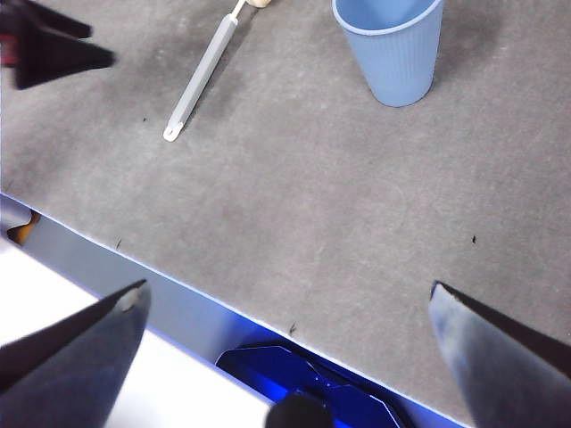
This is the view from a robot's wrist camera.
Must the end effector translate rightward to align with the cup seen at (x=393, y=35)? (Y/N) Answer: Y
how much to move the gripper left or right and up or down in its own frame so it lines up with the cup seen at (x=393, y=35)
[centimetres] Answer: 7.1 cm right, 8.6 cm up
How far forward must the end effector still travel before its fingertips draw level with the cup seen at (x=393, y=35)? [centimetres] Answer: 19.3 cm
